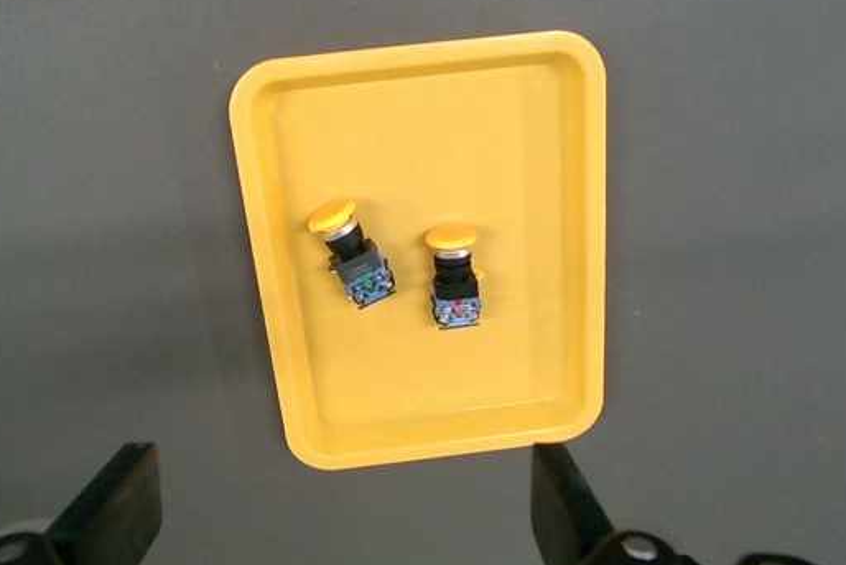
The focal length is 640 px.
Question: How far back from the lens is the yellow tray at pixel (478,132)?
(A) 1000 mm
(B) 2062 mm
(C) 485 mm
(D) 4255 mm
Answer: C

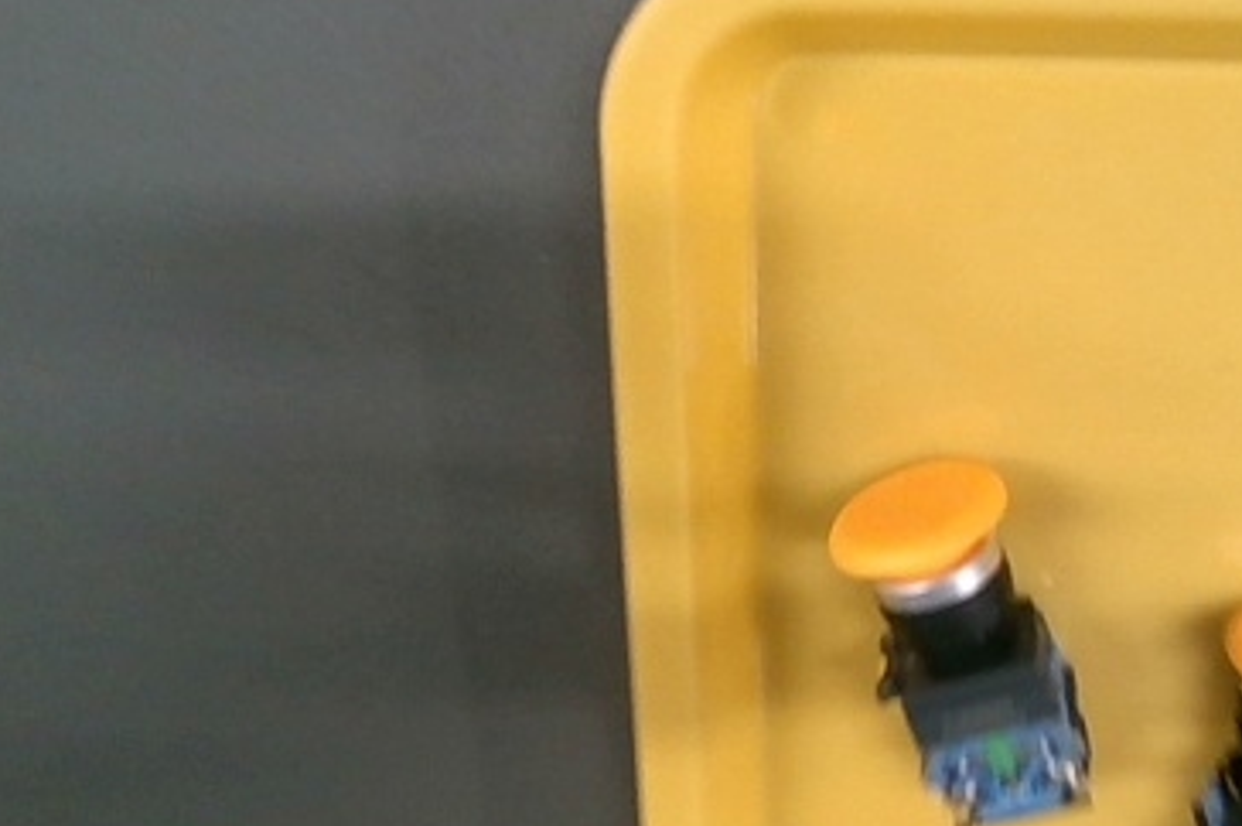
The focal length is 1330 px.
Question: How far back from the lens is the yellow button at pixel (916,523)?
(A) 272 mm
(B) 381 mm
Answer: A

